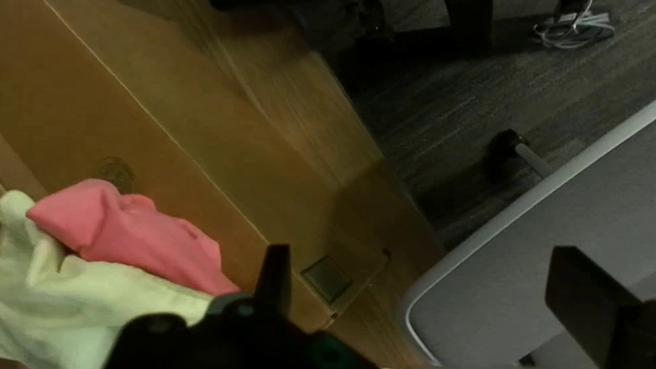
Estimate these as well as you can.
Give me the depth of the pink t-shirt at (137, 233).
Answer:
Its depth is about 37.4 centimetres.
Which is further into the scene, the yellow towel at (71, 312) or the brown box at (85, 94)?
Answer:
Farther: the brown box
Give the depth of the spot at (451, 192) relative to the camera.
Answer:
Roughly 134.6 centimetres.
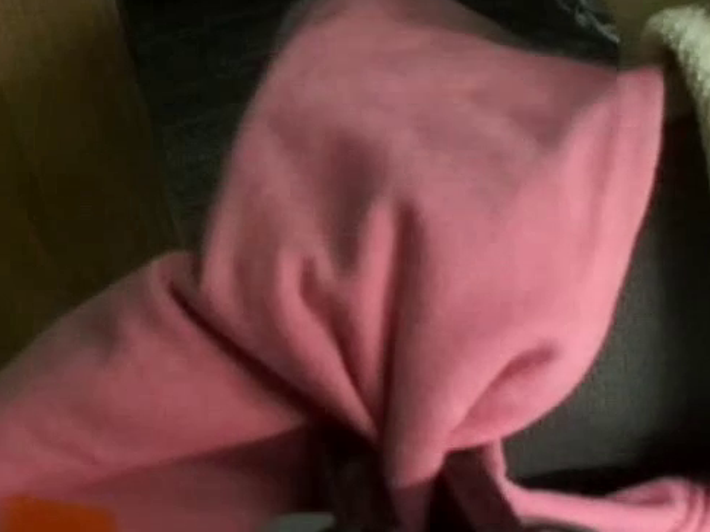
Give me the depth of the pink cloth at (416, 217).
Answer:
Its depth is about 15.6 centimetres.
Which is further into the scene, the spot at (171, 50) or the spot at (375, 266)?
Answer:
Farther: the spot at (171, 50)
Give the depth of the spot at (40, 201) relative to the camera.
Answer:
Roughly 55.0 centimetres.
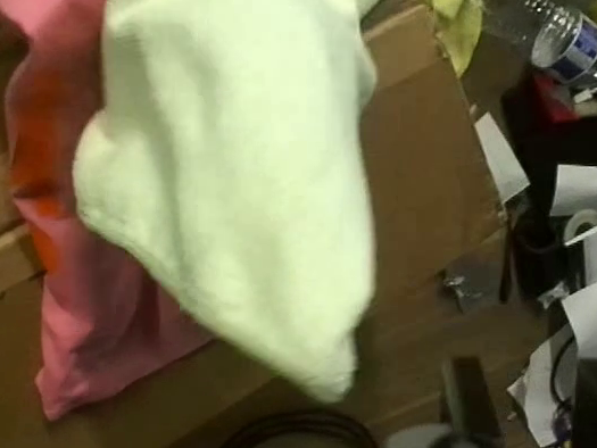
Give me the depth of the spot at (522, 131).
Answer:
Its depth is about 88.6 centimetres.
Which is further into the scene, the spot at (119, 367) or the spot at (503, 163)?
Answer:
Farther: the spot at (503, 163)
Give the depth of the spot at (329, 431) relative to the camera.
Answer:
Roughly 93.7 centimetres.
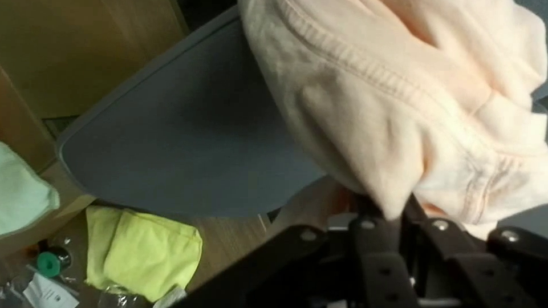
Give me the depth of the bright yellow cloth at (149, 251).
Answer:
Its depth is about 73.9 centimetres.
Which is further into the scene, the spot at (199, 211) or the spot at (384, 126)?
Answer:
Farther: the spot at (199, 211)
Give the depth of the spot at (161, 235) relative to the camera.
Answer:
Roughly 73.7 centimetres.
